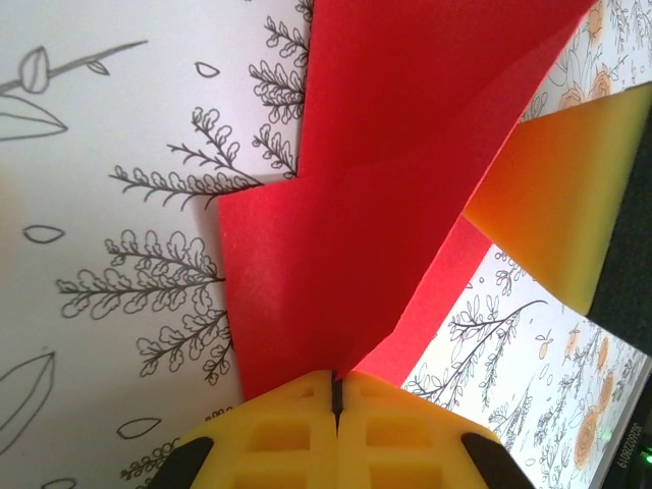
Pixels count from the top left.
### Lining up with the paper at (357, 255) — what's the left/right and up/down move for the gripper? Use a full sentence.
Relative to where the gripper currently aims, the paper at (357, 255) lies 4 millimeters to the right and 33 millimeters up.

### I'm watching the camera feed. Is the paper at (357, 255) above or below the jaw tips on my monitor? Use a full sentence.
The paper at (357, 255) appears above the jaw tips in the picture.

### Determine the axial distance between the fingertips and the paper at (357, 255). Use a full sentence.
Projected onto the approach axis, the distance from the fingertips to the paper at (357, 255) comes to 6 millimeters.

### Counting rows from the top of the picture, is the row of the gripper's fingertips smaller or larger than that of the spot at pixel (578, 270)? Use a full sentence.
The row number is larger for the gripper's fingertips.

